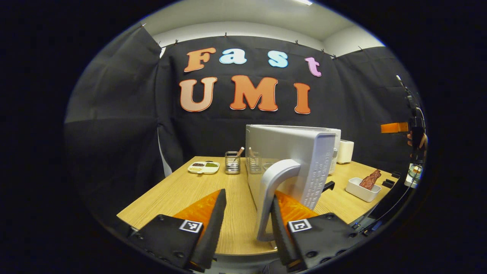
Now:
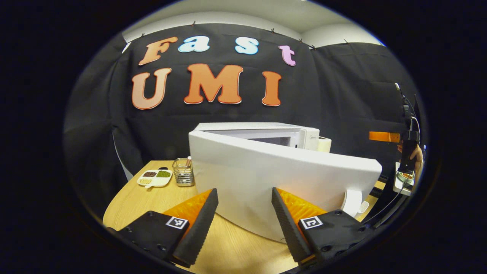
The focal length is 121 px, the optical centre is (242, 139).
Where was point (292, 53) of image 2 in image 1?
[317, 64]
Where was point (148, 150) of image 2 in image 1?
[192, 148]
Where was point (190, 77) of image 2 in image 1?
[234, 87]
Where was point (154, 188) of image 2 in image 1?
[204, 174]
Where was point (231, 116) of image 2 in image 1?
[270, 121]
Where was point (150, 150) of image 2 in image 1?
[194, 148]
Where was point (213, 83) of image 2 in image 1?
[254, 93]
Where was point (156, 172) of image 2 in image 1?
[204, 163]
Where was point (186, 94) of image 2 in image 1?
[231, 101]
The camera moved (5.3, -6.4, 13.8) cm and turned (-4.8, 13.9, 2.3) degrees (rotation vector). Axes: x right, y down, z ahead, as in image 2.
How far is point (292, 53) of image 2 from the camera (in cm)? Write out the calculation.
Same point in image 1: (317, 64)
Lens distortion: too large to triangulate
Depth by eye ≈ 80.1 cm
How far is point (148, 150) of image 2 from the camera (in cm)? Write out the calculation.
Same point in image 1: (192, 148)
Lens distortion: too large to triangulate
Depth by eye ≈ 68.9 cm
